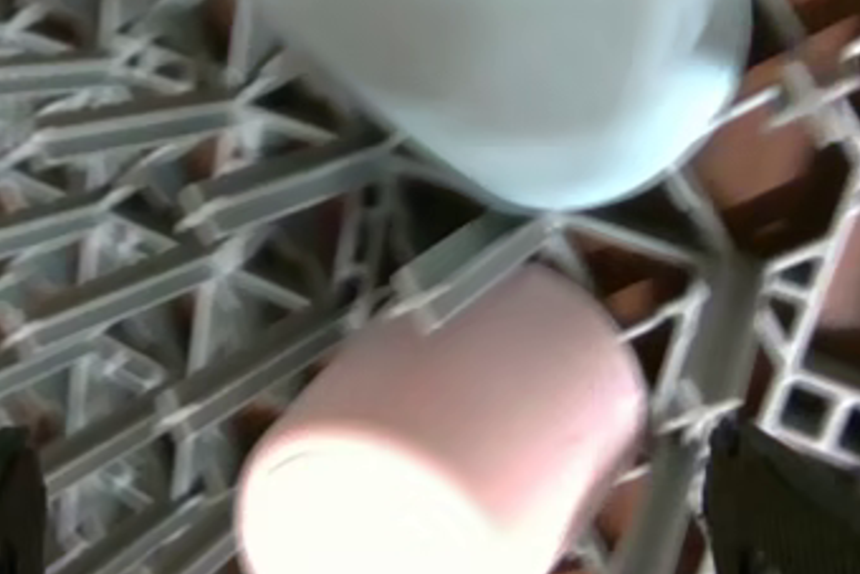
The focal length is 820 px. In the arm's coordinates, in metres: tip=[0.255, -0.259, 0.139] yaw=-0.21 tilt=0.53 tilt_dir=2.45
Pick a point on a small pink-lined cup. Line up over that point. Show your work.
Small pink-lined cup: pixel (431, 471)
Where the gripper would land: (621, 243)
Offset right in the picture ≈ -0.013 m
Offset up in the picture ≈ -0.024 m
Picture right, in the arm's axes = (cos(yaw), sin(yaw)) = (cos(-0.21), sin(-0.21)) = (0.978, -0.208)
Picture up, in the arm's axes = (-sin(yaw), cos(yaw)) = (0.208, 0.978)
Move = offset right × picture right + offset up × picture up = -0.013 × (0.978, -0.208) + (-0.024) × (0.208, 0.978) = (-0.018, -0.021) m
New position = tip + move = (0.255, -0.259) + (-0.018, -0.021) = (0.237, -0.280) m
Length of the move = √((-0.018)² + (-0.021)²) = 0.028 m
Lined up already (within 0.02 m)? 0.028 ≥ 0.02, so no
